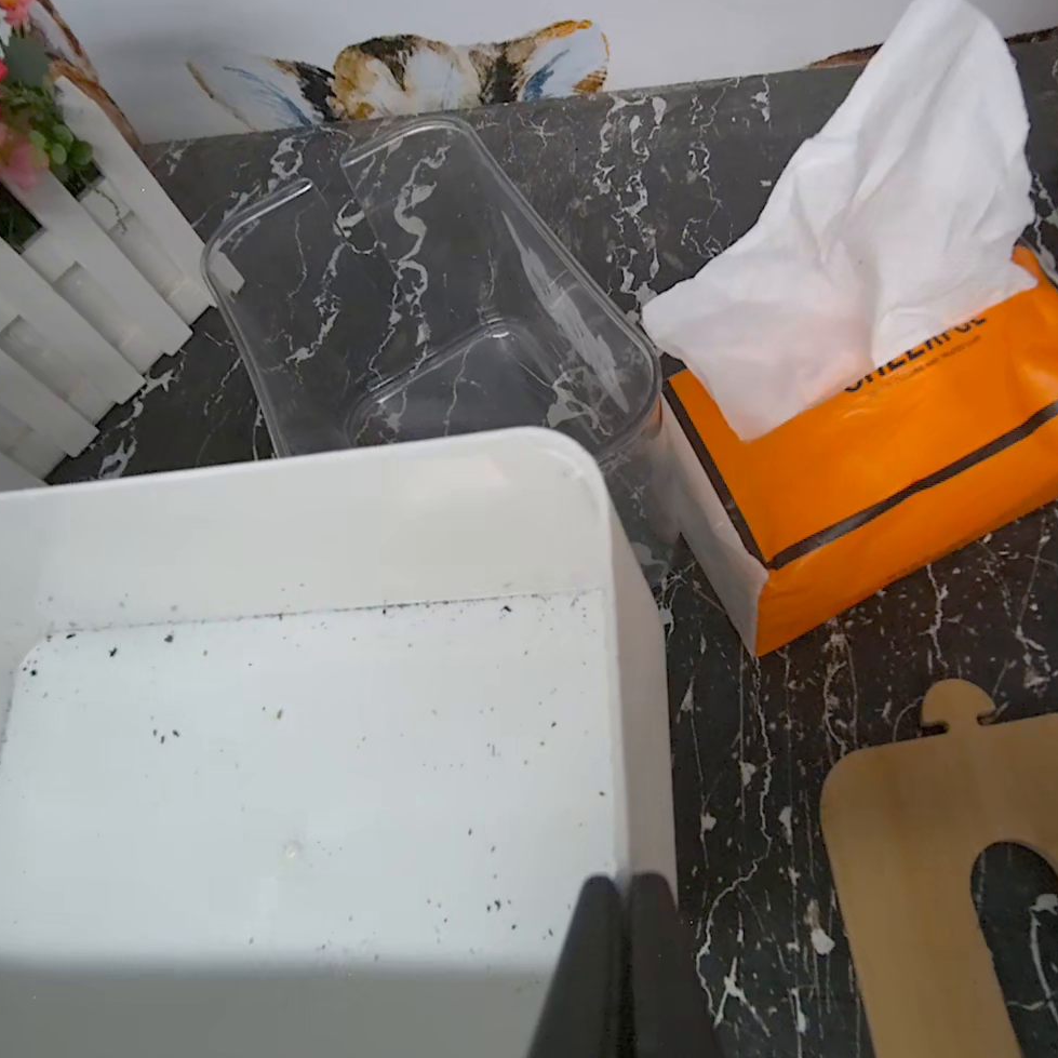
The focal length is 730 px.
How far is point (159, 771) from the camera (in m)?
0.209
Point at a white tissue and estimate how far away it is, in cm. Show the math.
Pixel: (870, 259)
Edges: (789, 162), (966, 318)
Apparent size = √((966 - 789)² + (318 - 162)²) = 236 px
Actual size ≈ 8.1 cm
Distance = focal length × actual size / apparent size = 730 × 8.1 / 236 = 25.1 cm
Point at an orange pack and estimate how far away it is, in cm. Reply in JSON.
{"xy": [986, 422], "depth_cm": 24.8}
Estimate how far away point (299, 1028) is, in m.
0.177
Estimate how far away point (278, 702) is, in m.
0.205
